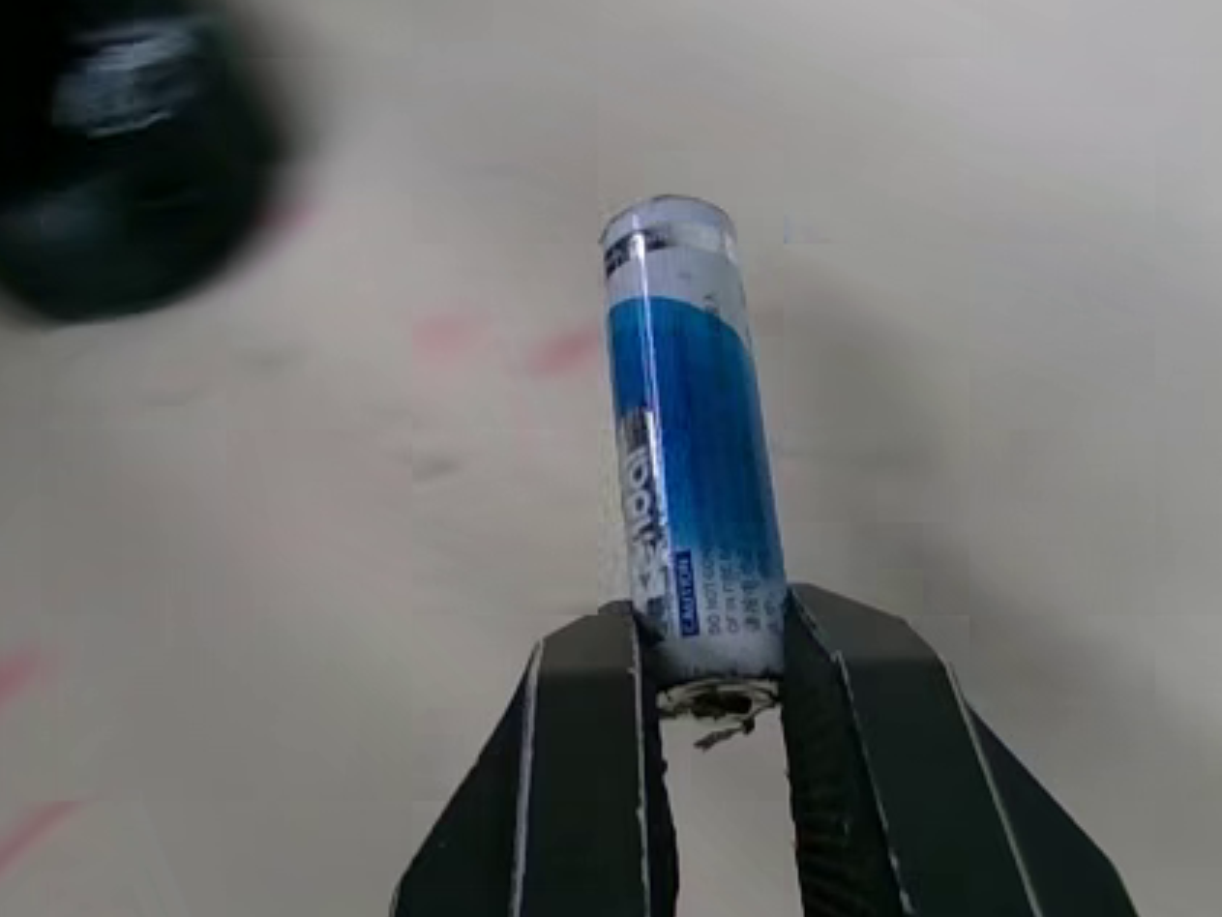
Tell me the distance from the viewpoint to the battery. Use a full sentence.
Answer: From the viewpoint of this photo, the battery is 10.0 cm away.
Please work out how wide the battery is. Use a full sentence.
Answer: Width-wise, the battery comes in at 1.4 cm.
